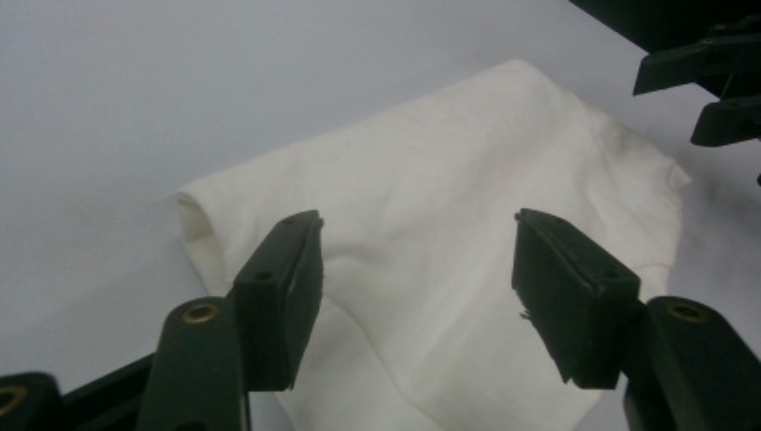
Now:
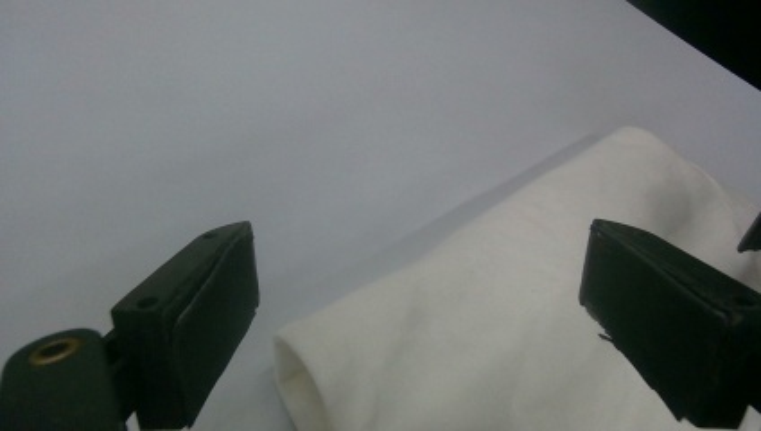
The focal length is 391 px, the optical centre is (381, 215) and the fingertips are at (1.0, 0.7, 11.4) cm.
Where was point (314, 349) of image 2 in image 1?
[210, 201]
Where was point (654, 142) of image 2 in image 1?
[534, 72]
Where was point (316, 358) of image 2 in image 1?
[212, 207]
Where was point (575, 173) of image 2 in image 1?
[458, 88]
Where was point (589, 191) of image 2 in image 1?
[469, 102]
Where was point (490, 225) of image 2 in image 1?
[377, 121]
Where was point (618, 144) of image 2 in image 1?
[503, 72]
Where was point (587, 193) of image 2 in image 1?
[467, 103]
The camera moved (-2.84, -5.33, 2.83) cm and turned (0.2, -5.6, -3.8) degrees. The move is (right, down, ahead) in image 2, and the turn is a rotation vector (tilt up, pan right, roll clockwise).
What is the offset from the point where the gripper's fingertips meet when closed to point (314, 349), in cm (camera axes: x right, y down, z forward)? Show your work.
Same point in image 1: (210, 201)
Lens distortion: small
Corrected for the turn = (210, 201) rotated by (-0.2, 5.6, 3.8) degrees = (255, 193)
Parallax in y = 193 - 349 = -156 px
Pixels from centre = 193 - 215 = -22 px
Depth = (focal length * move down - pixels from centre * move ahead) / parallax = (391 * (-5.33) - (-22) * 2.83) / (-156) = (-2084.03 - (-62.26)) / (-156) = -2021.77 / (-156) = 13.0 cm
Right of the camera = (x - centre x) * depth / focal length = (314 - 381) * 13.0 / 391 = -2.2 cm
Down from the camera = (y - centre y) * depth / focal length = (349 - 215) * 13.0 / 391 = 4.5 cm
From the fingertips = (right, down, depth) - fingertips = (-2.2, 4.5, 13.0) - (1.0, 0.7, 11.4) = (-3.2, 3.8, 1.6) cm
Would the fingertips close on that exact spot? no
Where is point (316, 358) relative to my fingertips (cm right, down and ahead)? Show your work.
Same point in image 1: (212, 207)
Lens distortion: small
Corrected for the turn = (212, 207) rotated by (-0.2, 5.6, 3.8) degrees = (256, 199)
Parallax in y = 199 - 358 = -159 px
Pixels from centre = 199 - 215 = -16 px
Depth = (focal length * move down - pixels from centre * move ahead) / parallax = (391 * (-5.33) - (-16) * 2.83) / (-159) = (-2084.03 - (-45.28)) / (-159) = -2038.75 / (-159) = 12.8 cm
Right of the camera = (x - centre x) * depth / focal length = (316 - 381) * 12.8 / 391 = -2.1 cm
Down from the camera = (y - centre y) * depth / focal length = (358 - 215) * 12.8 / 391 = 4.7 cm
From the fingertips = (right, down, depth) - fingertips = (-2.1, 4.7, 12.8) - (1.0, 0.7, 11.4) = (-3.1, 4.0, 1.4) cm
Would the fingertips close on that exact spot? no
